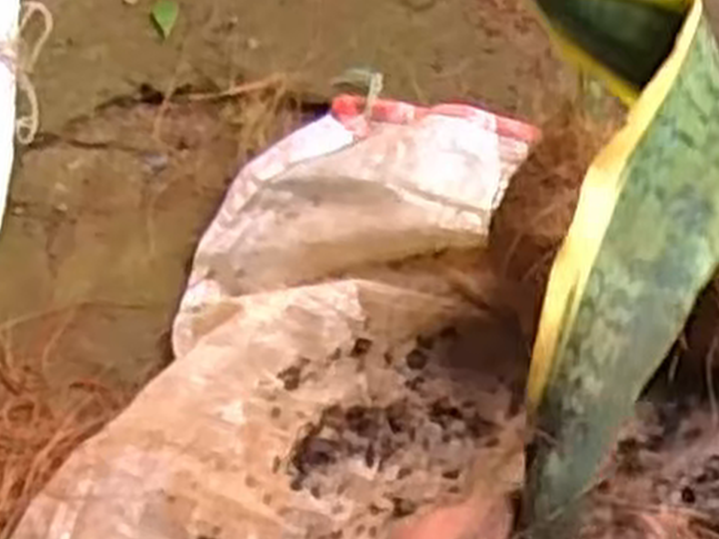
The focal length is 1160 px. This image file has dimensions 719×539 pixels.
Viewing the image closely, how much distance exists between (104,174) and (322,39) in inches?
6.12

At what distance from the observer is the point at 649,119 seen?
0.347 m

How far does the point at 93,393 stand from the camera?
24.13 inches

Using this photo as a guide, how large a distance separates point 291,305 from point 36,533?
0.168m

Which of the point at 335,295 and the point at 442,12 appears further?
the point at 442,12

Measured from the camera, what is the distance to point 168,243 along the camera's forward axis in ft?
2.165

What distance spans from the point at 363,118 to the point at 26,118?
19.1cm

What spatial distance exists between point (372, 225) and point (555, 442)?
31.1 centimetres

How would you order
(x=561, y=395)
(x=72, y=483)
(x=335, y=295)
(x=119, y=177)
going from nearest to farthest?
(x=561, y=395) → (x=72, y=483) → (x=335, y=295) → (x=119, y=177)

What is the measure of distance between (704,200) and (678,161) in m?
0.016

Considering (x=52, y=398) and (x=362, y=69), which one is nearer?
(x=52, y=398)

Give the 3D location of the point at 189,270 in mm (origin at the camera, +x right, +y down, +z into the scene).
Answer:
(-94, 0, 642)

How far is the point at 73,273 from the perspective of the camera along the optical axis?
25.81 inches

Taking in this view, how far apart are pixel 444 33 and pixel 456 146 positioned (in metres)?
0.093

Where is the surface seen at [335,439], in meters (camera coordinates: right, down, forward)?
(-0.012, 0.085, 0.585)

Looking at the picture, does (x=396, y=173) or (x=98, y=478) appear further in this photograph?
(x=396, y=173)

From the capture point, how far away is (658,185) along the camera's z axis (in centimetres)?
34.8

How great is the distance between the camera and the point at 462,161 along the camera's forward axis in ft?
2.123

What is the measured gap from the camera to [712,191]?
14.07 inches

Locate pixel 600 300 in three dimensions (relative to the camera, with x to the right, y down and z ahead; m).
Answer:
(0.071, 0.009, 0.342)

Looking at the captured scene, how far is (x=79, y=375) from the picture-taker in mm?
617

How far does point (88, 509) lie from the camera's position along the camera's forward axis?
1.826 ft

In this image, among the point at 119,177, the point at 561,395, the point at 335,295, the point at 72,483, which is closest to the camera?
the point at 561,395
